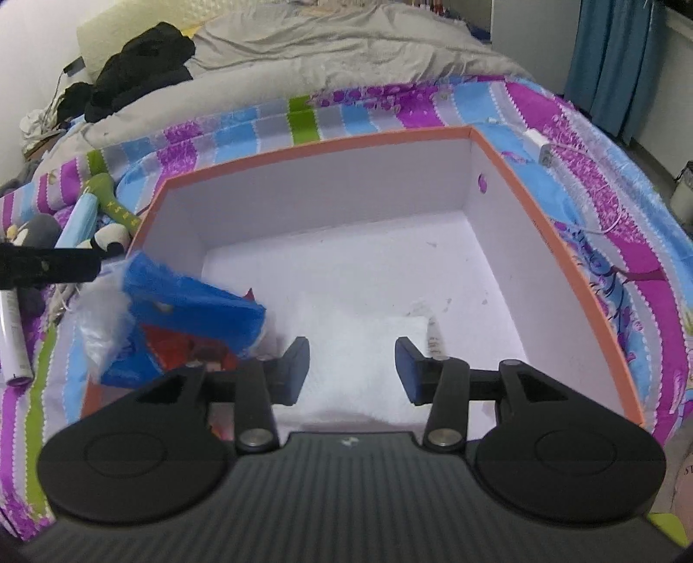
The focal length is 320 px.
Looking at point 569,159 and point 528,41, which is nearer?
point 569,159

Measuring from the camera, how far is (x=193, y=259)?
0.341 m

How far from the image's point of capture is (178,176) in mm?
294

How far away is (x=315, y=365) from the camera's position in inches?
10.83

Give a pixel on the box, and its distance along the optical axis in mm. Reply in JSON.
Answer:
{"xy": [311, 149], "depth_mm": 297}

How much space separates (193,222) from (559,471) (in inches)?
15.08

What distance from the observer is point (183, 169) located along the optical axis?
50.2cm

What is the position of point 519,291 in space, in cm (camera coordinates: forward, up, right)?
(25.7, -2.1, 14.8)

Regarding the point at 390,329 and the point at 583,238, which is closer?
the point at 390,329

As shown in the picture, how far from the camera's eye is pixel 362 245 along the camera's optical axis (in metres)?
0.356

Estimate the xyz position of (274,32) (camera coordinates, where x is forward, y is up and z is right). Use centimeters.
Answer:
(73.3, 68.1, -22.5)

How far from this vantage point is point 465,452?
0.052 m

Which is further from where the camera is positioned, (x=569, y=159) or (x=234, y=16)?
(x=234, y=16)

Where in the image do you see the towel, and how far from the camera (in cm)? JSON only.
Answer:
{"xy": [372, 360], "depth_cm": 27.0}

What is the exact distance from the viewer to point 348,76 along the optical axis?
558 mm

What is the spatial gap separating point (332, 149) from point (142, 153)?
483mm

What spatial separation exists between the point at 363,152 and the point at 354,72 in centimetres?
38.5

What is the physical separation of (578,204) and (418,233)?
231 millimetres

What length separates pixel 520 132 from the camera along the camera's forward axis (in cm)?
46.5
